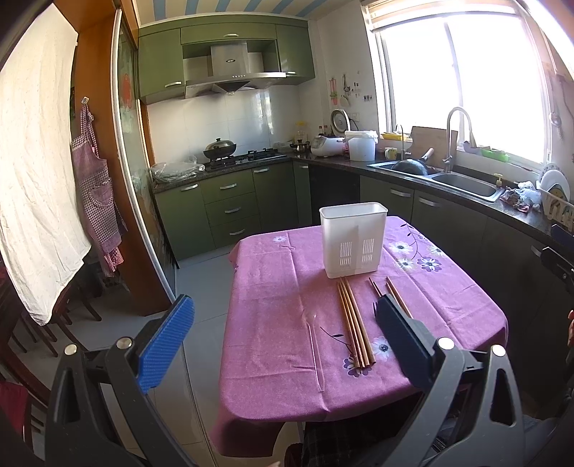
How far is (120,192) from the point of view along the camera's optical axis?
3.229 ft

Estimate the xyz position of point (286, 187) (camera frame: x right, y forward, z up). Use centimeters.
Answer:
(1.6, 206.4, 45.7)

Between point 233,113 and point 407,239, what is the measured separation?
217.3 centimetres

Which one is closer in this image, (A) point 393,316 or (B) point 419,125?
(A) point 393,316

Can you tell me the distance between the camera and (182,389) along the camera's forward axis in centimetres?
86.3

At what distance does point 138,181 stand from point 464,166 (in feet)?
7.11

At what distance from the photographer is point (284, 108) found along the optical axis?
2.28 metres

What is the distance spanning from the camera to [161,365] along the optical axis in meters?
0.08

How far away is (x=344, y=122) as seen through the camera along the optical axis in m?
1.64

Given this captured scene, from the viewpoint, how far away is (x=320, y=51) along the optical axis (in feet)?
5.58

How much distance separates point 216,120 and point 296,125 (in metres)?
0.92

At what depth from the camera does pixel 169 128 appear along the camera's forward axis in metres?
1.83

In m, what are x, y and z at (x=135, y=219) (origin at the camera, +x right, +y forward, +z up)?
(-0.866, 1.072, 0.095)

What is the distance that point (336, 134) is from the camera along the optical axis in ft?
5.95

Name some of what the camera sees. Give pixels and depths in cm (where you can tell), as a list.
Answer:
- purple flowered tablecloth (273, 287): 50.2 cm
- clear plastic spoon (313, 345)

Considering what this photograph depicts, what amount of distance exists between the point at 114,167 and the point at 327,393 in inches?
53.31

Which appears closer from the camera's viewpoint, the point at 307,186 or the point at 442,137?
the point at 442,137

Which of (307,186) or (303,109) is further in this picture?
(303,109)
